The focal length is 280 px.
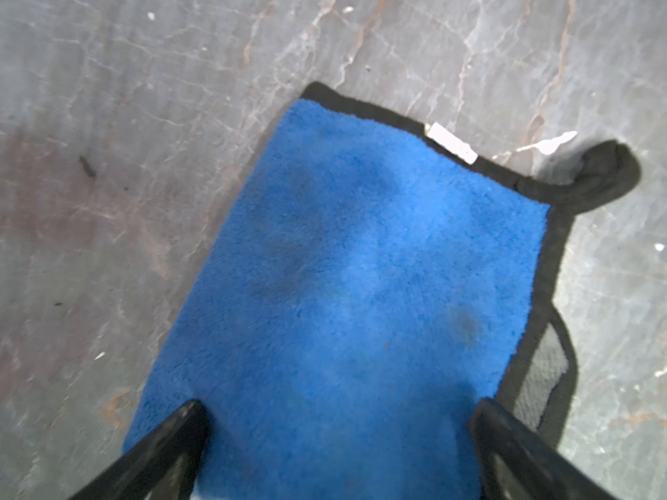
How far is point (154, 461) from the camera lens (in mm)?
70

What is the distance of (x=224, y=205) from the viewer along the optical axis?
5.09 inches

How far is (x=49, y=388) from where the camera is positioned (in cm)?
14.2

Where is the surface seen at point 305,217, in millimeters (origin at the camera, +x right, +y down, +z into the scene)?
(-10, -11, 105)

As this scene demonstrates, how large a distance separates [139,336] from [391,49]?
169mm

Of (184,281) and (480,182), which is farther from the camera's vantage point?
(184,281)

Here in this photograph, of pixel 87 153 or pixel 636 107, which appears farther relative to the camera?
pixel 87 153

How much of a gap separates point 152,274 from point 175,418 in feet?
0.242

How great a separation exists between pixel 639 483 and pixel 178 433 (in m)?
0.189

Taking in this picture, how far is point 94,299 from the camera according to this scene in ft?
0.451

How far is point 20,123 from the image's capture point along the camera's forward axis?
0.136m

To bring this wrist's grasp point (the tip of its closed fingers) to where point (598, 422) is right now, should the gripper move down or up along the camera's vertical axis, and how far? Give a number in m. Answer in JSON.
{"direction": "down", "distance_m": 0.020}

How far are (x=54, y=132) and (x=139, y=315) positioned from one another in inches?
3.54

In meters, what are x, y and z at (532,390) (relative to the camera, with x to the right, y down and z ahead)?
(0.081, 0.053, 0.111)

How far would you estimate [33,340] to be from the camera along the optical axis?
0.464 feet

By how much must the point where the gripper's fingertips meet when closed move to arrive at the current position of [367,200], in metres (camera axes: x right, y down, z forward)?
(0.011, -0.068, 0.007)

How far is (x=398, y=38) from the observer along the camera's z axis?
0.389 feet

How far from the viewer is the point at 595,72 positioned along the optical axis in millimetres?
113

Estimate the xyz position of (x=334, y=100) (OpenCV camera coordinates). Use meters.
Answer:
(0.000, -0.060, 0.121)

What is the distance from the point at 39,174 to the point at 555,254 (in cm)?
23.7

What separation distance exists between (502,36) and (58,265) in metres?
0.224

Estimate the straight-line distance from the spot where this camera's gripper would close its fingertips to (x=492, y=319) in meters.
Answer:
0.065

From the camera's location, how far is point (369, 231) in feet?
0.326

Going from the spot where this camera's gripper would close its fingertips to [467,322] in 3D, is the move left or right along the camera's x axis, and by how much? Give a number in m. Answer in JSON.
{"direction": "right", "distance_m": 0.048}

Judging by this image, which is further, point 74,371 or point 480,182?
point 74,371
